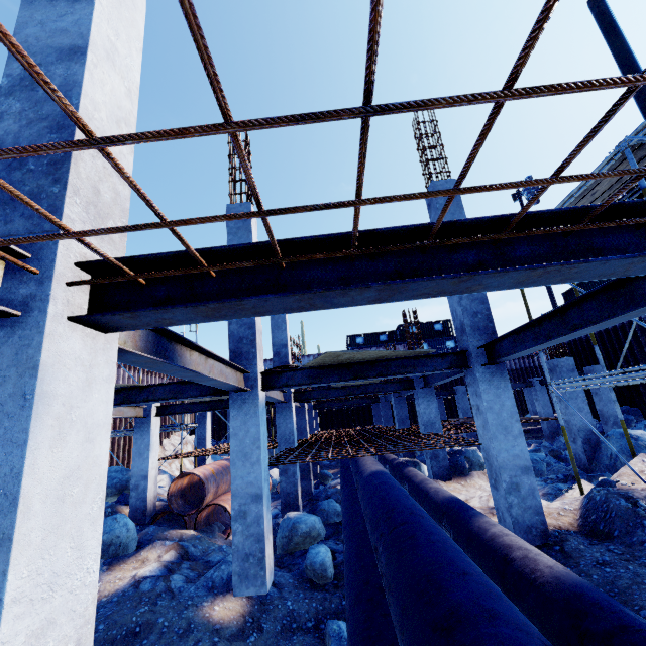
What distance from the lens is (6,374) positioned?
1.70m

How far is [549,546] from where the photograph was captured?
5496 mm

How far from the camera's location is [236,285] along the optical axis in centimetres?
209

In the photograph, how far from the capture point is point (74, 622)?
174 centimetres

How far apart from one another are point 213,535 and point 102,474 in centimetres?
1048

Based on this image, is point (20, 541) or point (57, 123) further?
point (57, 123)

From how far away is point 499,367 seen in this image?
6492 mm

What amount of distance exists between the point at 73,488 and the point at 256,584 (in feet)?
17.2

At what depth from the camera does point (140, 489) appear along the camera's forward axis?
10773 millimetres

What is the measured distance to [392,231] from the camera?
2006 millimetres

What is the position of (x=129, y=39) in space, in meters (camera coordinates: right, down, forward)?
(-1.79, -2.62, 2.98)

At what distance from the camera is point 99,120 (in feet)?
7.93

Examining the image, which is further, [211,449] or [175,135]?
[211,449]

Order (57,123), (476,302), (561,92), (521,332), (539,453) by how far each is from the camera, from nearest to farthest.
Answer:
(561,92)
(57,123)
(521,332)
(476,302)
(539,453)

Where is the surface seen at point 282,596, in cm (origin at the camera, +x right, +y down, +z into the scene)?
(-83, 556, 658)

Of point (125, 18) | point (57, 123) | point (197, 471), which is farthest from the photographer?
point (197, 471)

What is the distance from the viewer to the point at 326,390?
11703mm

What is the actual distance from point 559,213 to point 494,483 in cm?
598

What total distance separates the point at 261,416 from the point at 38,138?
5479mm

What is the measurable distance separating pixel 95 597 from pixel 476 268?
304 cm

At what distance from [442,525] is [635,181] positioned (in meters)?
5.59

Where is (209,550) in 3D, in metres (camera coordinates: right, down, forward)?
(-2.93, 5.87, 8.33)

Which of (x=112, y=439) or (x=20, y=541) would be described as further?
(x=112, y=439)
